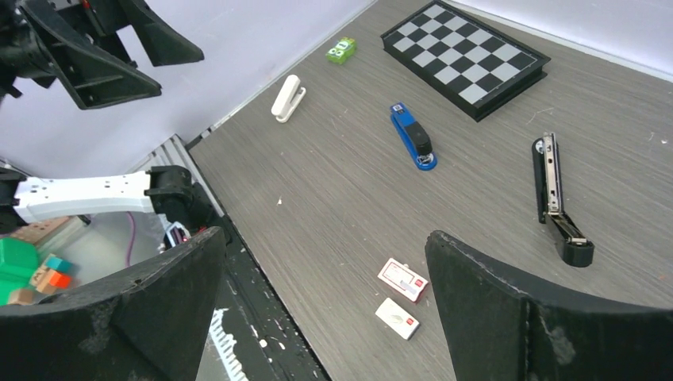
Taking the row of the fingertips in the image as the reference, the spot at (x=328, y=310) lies below it.
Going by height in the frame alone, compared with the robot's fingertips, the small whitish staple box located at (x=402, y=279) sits lower.
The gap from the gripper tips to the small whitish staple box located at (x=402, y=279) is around 0.392m.
